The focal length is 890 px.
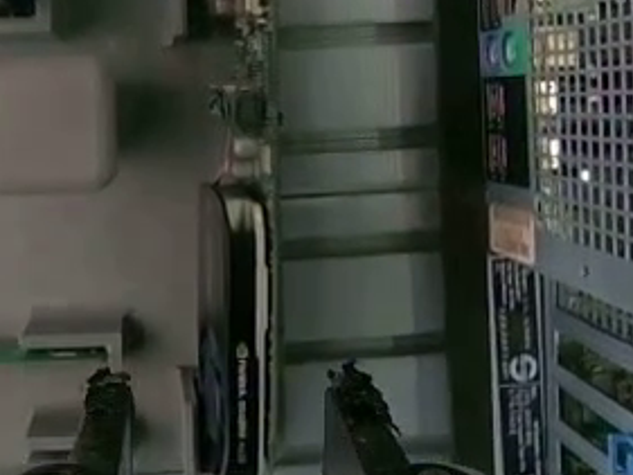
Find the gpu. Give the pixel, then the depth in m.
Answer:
(239, 320), 0.256 m

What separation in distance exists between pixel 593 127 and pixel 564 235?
3.8 centimetres

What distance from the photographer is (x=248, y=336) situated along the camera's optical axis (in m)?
0.257

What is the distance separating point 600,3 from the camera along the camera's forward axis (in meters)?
0.239

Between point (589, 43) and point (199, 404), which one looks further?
point (199, 404)

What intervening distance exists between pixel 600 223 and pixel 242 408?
0.112 metres

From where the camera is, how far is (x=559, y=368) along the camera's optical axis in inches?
13.12

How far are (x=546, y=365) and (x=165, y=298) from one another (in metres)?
0.141

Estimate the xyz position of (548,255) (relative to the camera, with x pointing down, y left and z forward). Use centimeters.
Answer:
(0.5, -7.0, 28.5)

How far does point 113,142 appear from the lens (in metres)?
0.185

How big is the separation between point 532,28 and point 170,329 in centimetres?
16.6

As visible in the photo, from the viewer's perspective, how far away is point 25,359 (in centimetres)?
29.9

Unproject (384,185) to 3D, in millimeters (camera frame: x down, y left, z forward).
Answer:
(-20, -25, 343)

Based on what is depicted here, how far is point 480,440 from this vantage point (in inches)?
13.61

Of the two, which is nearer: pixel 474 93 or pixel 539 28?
pixel 539 28

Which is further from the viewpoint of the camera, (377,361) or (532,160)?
(377,361)

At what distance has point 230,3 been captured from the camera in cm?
26.0

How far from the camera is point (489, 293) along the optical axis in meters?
0.336
